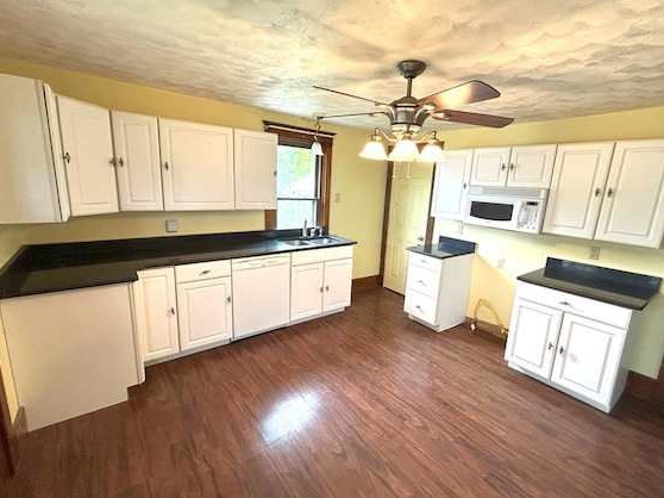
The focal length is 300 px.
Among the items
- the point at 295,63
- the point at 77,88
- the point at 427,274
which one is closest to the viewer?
the point at 295,63

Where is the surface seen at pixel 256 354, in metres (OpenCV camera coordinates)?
(-0.69, 0.98, 2.83)

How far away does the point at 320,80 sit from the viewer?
2093mm

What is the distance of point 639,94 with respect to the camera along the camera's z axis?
6.27 ft

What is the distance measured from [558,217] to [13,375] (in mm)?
4074

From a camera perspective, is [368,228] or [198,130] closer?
[198,130]

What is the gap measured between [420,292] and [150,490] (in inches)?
110

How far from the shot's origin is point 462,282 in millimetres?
3449

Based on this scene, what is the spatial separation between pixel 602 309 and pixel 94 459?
344 centimetres

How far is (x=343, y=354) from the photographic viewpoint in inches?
113

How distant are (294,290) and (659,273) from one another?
10.4 ft

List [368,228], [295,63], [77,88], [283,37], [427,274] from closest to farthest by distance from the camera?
[283,37], [295,63], [77,88], [427,274], [368,228]

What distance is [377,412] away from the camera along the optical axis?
215cm

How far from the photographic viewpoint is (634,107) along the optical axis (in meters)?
2.22

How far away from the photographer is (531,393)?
2.38m

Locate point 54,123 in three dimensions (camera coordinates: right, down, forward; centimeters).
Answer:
(-159, -72, 182)

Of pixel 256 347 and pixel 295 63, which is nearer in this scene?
pixel 295 63

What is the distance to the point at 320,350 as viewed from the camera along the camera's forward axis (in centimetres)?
292

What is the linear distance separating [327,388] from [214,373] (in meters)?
0.95

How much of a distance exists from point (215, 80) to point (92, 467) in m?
2.56

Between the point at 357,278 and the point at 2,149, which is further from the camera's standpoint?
the point at 357,278

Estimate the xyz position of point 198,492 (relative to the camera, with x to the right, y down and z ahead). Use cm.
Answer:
(-68, 125, 159)

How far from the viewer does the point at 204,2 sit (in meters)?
1.25
